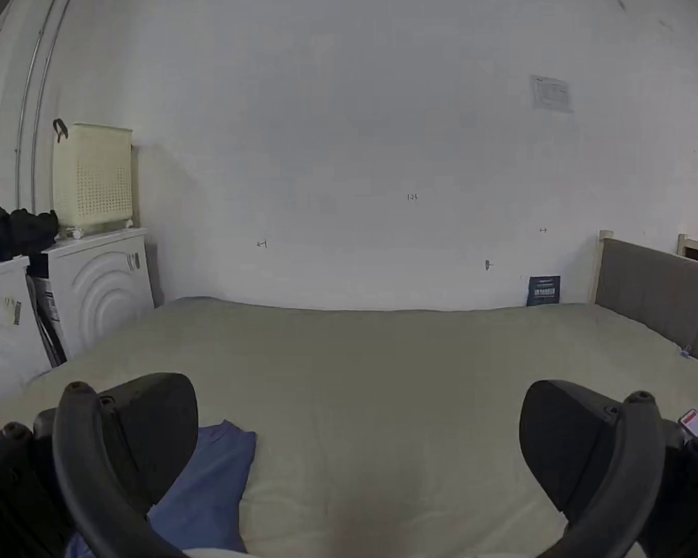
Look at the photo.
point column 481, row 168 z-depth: 1047 millimetres.
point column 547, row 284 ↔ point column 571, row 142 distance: 678 millimetres.
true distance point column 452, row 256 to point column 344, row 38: 1045 millimetres.
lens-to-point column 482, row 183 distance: 1063 millimetres.
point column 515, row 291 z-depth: 1174 millimetres.
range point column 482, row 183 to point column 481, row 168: 62 millimetres.
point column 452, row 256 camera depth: 1159 millimetres.
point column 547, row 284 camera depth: 1144 millimetres.
